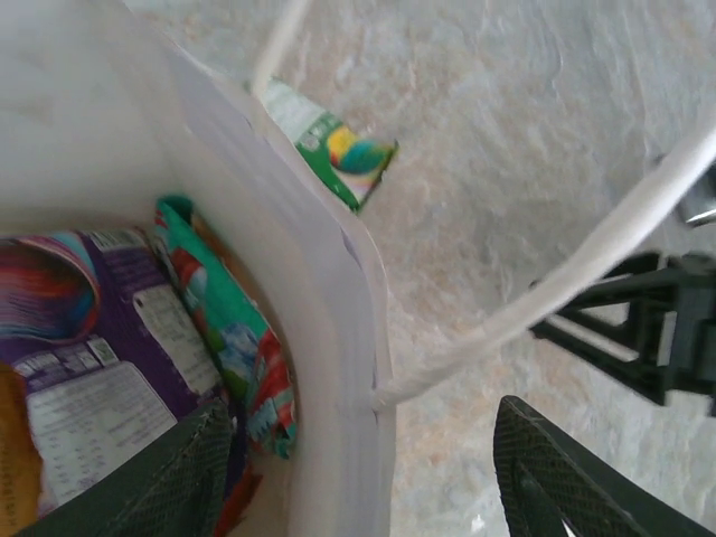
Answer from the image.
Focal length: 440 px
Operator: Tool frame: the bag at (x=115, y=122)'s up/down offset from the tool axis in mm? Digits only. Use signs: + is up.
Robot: +47
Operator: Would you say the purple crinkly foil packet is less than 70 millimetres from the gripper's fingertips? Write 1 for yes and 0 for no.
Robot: 0
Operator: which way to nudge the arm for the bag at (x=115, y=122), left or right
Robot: left
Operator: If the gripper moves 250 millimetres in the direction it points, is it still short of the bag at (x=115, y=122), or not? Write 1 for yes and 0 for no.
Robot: 0
